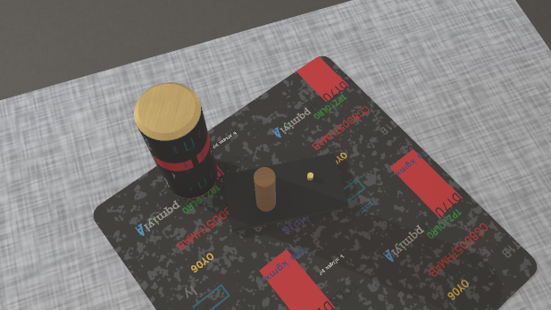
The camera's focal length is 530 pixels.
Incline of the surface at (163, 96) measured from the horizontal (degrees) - 0 degrees
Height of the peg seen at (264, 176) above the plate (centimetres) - 6.3 centimeters
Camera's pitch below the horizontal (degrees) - 64 degrees
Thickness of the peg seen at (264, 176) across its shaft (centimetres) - 1.9 centimeters
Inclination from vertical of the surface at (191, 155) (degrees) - 0 degrees
